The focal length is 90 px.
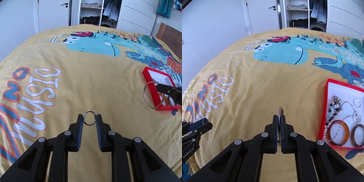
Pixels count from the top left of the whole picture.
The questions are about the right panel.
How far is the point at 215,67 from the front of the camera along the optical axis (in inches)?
19.44

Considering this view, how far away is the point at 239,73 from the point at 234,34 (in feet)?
6.047

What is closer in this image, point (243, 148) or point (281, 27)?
point (243, 148)

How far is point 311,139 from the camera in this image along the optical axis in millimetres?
171

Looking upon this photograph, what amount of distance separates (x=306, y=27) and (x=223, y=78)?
4.905 ft

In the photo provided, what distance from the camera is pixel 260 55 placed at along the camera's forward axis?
46.5cm

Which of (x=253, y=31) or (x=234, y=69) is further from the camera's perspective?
(x=253, y=31)

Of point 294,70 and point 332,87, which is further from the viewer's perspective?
point 294,70

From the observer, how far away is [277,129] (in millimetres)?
89

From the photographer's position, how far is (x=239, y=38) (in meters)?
1.713

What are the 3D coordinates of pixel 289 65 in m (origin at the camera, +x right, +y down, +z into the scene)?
(0.069, -0.112, 0.361)

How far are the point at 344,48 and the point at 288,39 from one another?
47.6cm

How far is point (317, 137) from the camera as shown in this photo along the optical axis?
0.563 ft

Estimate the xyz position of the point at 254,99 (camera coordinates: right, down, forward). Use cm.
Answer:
(-6.2, 2.6, 27.9)

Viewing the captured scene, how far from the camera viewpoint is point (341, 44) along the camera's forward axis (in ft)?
1.692

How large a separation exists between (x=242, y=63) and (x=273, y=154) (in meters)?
0.440

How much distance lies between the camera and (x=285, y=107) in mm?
245
